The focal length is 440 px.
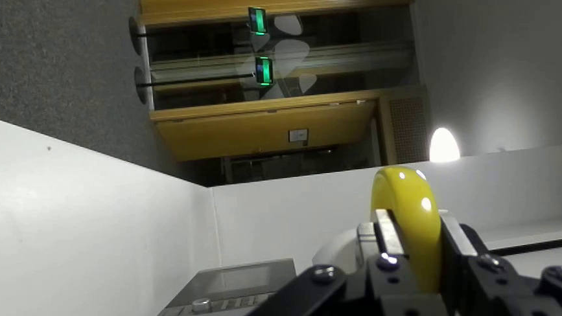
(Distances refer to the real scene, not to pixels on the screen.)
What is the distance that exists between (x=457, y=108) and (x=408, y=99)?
74.7 cm

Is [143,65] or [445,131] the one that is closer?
[445,131]

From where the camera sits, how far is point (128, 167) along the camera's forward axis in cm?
76.1

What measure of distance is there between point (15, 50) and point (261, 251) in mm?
1552

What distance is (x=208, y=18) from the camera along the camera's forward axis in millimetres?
4400

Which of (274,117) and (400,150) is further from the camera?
(274,117)

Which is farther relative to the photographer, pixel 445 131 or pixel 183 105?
pixel 183 105

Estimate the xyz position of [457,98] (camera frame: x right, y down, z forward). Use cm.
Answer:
(145.5, -48.8, 354.9)

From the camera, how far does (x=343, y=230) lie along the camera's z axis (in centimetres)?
156.0

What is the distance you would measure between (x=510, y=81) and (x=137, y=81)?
298.1 centimetres

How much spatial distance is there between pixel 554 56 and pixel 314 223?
5.770ft

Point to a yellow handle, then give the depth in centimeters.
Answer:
(409,190), 16.2 centimeters

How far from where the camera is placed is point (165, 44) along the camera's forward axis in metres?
4.626

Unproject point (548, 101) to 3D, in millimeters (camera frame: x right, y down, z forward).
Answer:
(1514, -324, 2400)

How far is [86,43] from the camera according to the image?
3.039 meters

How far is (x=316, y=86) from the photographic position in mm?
4638

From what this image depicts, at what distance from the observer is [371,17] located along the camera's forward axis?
482.8 centimetres

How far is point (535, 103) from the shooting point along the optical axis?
2512 millimetres
